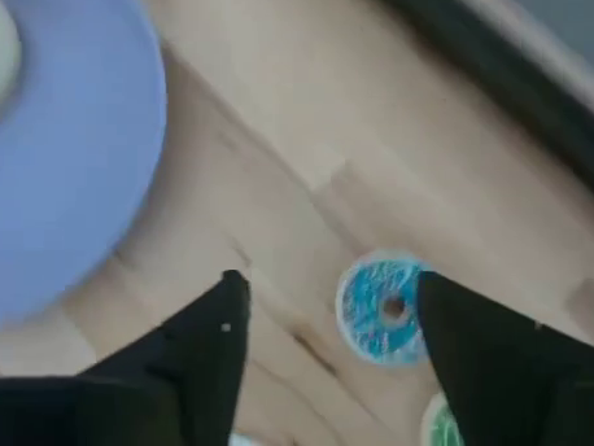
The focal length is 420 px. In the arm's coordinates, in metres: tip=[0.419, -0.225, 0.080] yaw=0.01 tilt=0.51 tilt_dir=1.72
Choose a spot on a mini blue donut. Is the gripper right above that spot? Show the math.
Mini blue donut: pixel (381, 310)
Where the gripper would land: (327, 284)
Gap right in the picture ≈ 0.023 m
Gap up in the picture ≈ -0.010 m
Picture right, in the arm's axes = (cos(yaw), sin(yaw)) = (cos(0.01), sin(0.01)) = (1.000, 0.010)
Picture up, in the arm's axes = (-sin(yaw), cos(yaw)) = (-0.010, 1.000)
Move = gap right × picture right + gap up × picture up = 0.023 × (1.000, 0.010) + (-0.010) × (-0.010, 1.000) = (0.023, -0.010) m
Goal = tip + move = (0.419, -0.225) + (0.023, -0.010) = (0.442, -0.235) m
Distance to move = √(0.023² + (-0.010)²) = 0.025 m
Lined up (within 0.02 m)? 0.025 ≥ 0.02, so no
